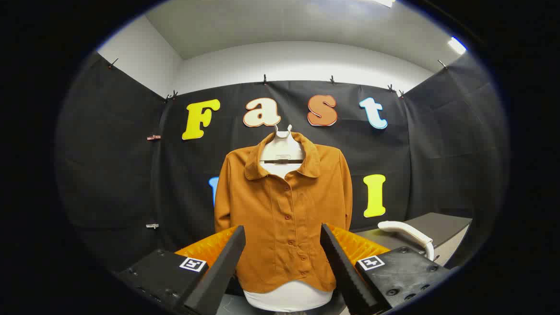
### Which is the more faraway one, the buttoned orange shirt located at x=283, y=212 or the spot at x=241, y=132?
[1] the buttoned orange shirt located at x=283, y=212
[2] the spot at x=241, y=132
[2]

### hey which is further back, the spot at x=221, y=89 or the spot at x=283, y=236
[1] the spot at x=221, y=89
[2] the spot at x=283, y=236
[1]

### dist the buttoned orange shirt located at x=283, y=212 to the spot at x=179, y=62?
[1] 7.236 metres
[2] 3.854 metres
[3] 13.586 metres
[4] 2.052 metres
[4]

### From the camera's point of view, is the spot at x=179, y=62 more than 0.8 metres away?
[1] No
[2] Yes
[2]

### Depth estimate for the spot at x=197, y=236, please.
[1] 0.774 metres
[2] 2.626 metres
[3] 1.426 metres
[1]

